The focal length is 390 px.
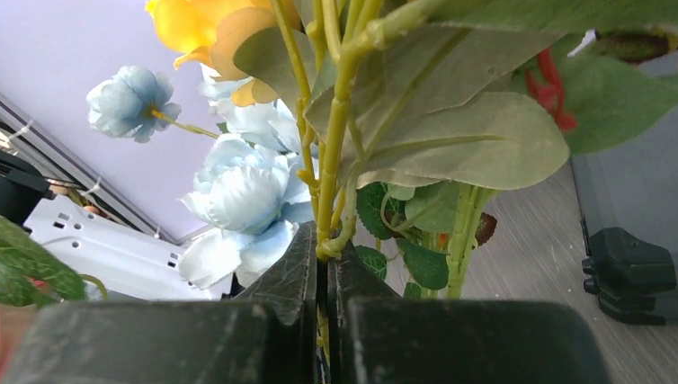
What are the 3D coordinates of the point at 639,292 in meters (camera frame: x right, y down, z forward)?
(0.249, 0.083, 0.322)

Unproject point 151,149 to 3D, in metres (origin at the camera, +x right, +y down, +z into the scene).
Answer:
(-0.318, -0.072, 0.652)

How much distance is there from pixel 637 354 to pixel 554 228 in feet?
0.511

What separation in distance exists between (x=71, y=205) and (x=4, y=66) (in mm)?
338

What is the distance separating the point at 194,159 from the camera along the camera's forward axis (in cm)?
67.8

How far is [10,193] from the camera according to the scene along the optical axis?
32.3 cm

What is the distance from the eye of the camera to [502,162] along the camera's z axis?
0.339 ft

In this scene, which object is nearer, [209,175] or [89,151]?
[209,175]

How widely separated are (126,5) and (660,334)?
2.340 feet

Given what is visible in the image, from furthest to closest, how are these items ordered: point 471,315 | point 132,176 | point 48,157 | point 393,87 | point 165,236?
point 165,236
point 132,176
point 48,157
point 393,87
point 471,315

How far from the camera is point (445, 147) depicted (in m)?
0.104

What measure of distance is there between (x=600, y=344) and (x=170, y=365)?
45.3cm

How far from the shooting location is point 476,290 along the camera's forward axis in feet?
1.515

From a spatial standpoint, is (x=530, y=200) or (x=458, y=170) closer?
(x=458, y=170)

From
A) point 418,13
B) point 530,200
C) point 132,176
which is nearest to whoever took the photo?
point 418,13

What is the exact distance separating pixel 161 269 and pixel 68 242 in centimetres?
8.4

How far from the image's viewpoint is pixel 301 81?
101 millimetres

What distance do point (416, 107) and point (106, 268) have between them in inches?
14.01

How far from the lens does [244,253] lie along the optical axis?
0.578ft

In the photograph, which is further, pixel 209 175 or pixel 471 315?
pixel 209 175

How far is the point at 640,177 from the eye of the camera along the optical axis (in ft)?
1.182

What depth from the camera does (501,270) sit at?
0.466m

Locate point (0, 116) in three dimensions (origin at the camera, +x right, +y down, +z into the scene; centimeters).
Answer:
(-49.0, -10.9, 54.9)
